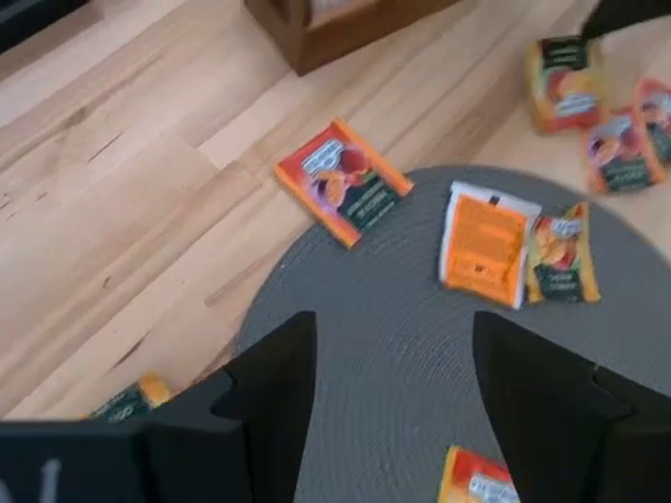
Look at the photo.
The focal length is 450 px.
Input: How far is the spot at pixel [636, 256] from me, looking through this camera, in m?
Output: 0.341m
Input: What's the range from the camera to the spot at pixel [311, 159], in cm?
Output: 31.5cm
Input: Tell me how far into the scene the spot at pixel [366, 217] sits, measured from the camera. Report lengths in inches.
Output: 12.2in
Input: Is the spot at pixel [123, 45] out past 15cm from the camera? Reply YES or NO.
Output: YES
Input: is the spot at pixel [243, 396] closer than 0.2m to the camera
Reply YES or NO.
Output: YES
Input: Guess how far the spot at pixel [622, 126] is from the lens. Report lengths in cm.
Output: 37.1cm
